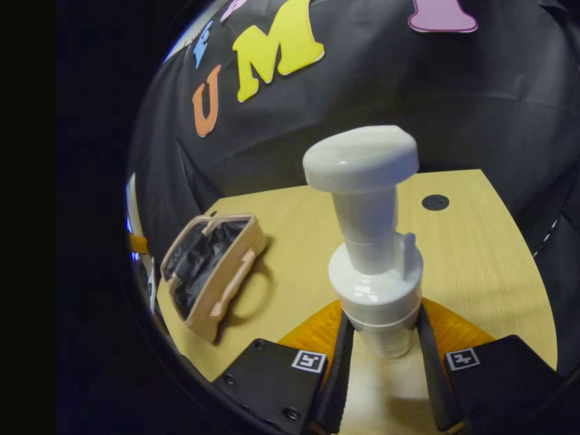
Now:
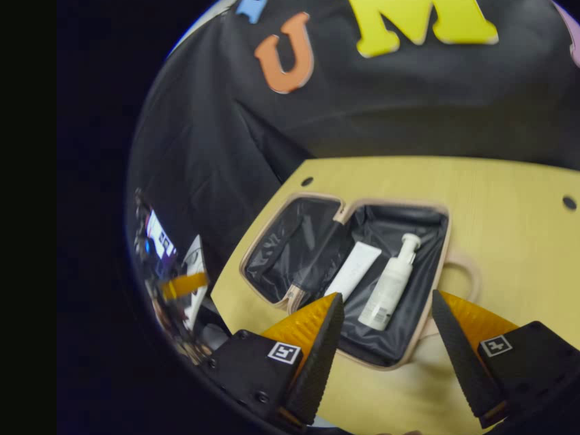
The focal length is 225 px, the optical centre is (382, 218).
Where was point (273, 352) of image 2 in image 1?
on the gripper
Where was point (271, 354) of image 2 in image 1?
on the gripper
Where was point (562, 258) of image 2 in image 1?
hidden
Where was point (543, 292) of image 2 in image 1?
hidden
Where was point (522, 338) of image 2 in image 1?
on the gripper
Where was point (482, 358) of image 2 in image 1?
on the gripper
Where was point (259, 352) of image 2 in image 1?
on the gripper
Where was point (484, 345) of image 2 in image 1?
on the gripper
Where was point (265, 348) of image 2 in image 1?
on the gripper
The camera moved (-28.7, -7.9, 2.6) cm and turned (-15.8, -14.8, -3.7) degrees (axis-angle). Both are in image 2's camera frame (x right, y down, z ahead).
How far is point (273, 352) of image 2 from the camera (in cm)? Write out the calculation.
Same point in image 1: it moves with the camera, so can't triangulate
Depth ~ 6.6 cm
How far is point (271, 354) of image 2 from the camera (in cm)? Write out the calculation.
Same point in image 1: it moves with the camera, so can't triangulate
Depth ~ 6.4 cm
